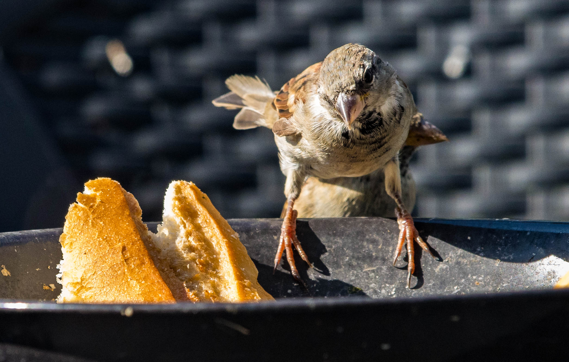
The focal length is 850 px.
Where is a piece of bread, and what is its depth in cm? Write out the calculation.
Position in the image: (151, 256)
Opposite edges: (60, 237), (253, 265)
Size in the image = sqrt((253 - 60)**2 + (265 - 237)**2) = 195 px
Physical size ~ 8.0 cm
Distance = focal length * physical size / size in the image = 850 * 8.0 / 195 = 34.9 cm
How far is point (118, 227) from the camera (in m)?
0.34
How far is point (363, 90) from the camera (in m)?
0.49
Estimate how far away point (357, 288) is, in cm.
39.7
